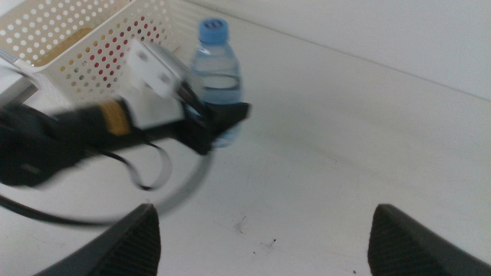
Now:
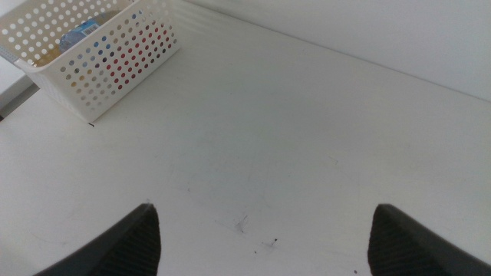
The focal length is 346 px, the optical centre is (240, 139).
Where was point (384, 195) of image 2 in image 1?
[384, 195]
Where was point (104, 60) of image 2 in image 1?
[103, 59]
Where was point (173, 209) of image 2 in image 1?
[172, 209]
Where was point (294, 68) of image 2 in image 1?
[293, 67]
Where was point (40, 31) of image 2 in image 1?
[38, 32]
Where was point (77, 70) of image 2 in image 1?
[76, 70]
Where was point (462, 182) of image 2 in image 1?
[462, 182]
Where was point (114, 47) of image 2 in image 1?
[113, 46]
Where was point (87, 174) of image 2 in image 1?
[86, 174]
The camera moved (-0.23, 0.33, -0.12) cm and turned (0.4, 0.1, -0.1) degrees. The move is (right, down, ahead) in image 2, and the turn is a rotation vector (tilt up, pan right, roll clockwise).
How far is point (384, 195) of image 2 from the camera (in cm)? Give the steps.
Match in image 1: (384, 195)
Lens distortion: small
With the camera's turn undone = (384, 195) rotated by (-0.4, -0.1, 0.1) degrees = (383, 198)
Disparity in y = 198 - 195 = 3 px, too small to triangulate
Depth by eye ≈ 47.4 cm
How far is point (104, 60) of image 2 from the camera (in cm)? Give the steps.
Match in image 1: (103, 59)
Lens distortion: small
With the camera's turn undone = (103, 59) rotated by (-0.4, -0.1, 0.1) degrees = (103, 61)
Disparity in x = 103 - 104 = -1 px, too small to triangulate
Depth by eye ≈ 55.3 cm
